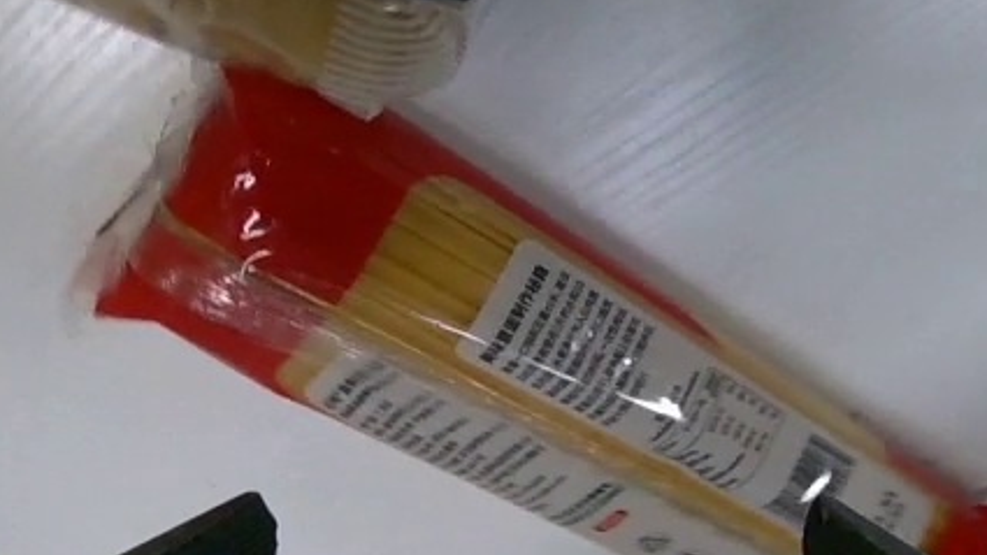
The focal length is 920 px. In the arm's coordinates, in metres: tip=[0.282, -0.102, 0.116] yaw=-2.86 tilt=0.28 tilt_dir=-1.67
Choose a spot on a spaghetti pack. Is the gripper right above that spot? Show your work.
Spaghetti pack: at (319, 244)
Going straight down, the gripper lands at: (509, 272)
Gap right in the picture ≈ -0.043 m
Gap up in the picture ≈ 0.011 m
Picture right, in the arm's axes = (cos(yaw), sin(yaw)) = (cos(-2.86), sin(-2.86)) = (-0.961, -0.278)
Picture up, in the arm's axes = (-sin(yaw), cos(yaw)) = (0.278, -0.961)
Move = gap right × picture right + gap up × picture up = -0.043 × (-0.961, -0.278) + 0.011 × (0.278, -0.961) = (0.044, 0.001) m
Goal = tip + move = (0.282, -0.102) + (0.044, 0.001) = (0.326, -0.101) m
Distance to move = √(0.044² + 0.001²) = 0.044 m
Lined up (within 0.02 m)? 0.044 ≥ 0.02, so no
